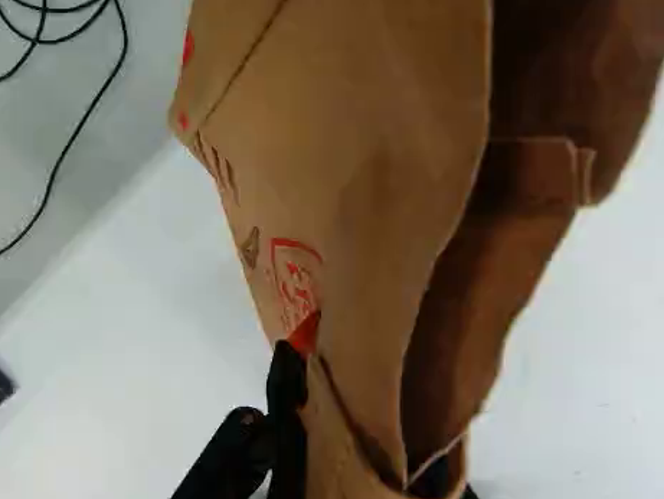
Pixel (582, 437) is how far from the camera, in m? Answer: Somewhere near 0.649 m.
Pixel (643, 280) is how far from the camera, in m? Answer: Somewhere near 0.596 m.
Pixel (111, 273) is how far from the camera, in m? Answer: Somewhere near 0.603 m.
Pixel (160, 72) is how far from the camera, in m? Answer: Somewhere near 0.549 m.
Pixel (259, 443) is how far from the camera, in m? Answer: Somewhere near 0.119 m.
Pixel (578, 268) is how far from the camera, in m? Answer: Somewhere near 0.593 m.
